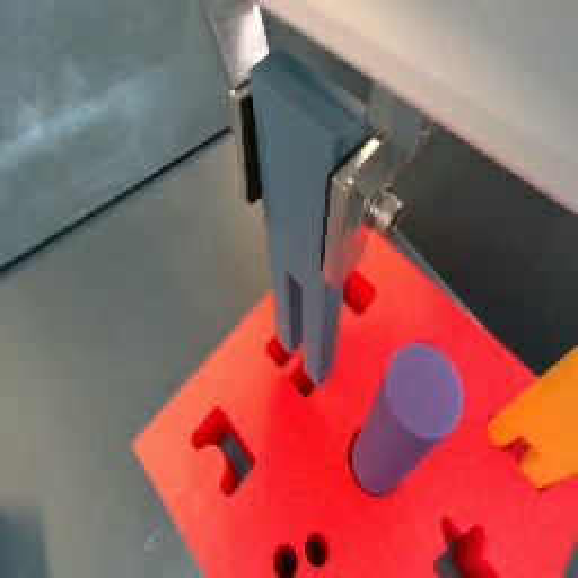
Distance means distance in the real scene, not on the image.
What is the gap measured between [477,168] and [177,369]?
0.29 meters

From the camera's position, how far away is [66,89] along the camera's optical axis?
37.2 cm

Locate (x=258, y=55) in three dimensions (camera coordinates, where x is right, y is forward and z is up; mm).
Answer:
(-9, 128, 64)

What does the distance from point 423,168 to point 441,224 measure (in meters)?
0.04

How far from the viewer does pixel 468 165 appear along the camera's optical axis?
29.7 centimetres

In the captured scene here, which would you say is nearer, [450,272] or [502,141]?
[502,141]

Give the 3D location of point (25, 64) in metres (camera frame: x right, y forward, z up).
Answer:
(-0.262, 0.356, 0.172)

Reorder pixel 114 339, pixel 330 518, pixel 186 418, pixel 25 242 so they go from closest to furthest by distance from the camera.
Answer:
pixel 330 518 → pixel 186 418 → pixel 114 339 → pixel 25 242

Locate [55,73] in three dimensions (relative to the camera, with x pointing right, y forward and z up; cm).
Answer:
(-23.9, 36.6, 17.0)

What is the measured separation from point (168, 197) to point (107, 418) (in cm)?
19.1

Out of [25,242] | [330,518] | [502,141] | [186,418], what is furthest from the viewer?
[25,242]

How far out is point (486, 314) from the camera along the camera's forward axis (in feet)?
1.05

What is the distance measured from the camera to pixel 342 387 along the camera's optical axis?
0.834 feet

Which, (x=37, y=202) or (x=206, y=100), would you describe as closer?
(x=37, y=202)

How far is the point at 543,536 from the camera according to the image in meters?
0.21

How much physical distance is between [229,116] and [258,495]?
34.3 cm

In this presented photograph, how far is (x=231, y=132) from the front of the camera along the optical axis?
0.44 m

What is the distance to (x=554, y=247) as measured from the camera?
10.40 inches

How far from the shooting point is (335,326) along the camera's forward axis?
0.618ft

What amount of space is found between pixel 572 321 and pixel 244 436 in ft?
0.84

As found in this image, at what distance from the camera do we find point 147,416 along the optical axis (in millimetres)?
299

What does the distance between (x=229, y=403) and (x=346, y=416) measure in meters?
0.08

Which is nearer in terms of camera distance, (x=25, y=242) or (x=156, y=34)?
(x=25, y=242)
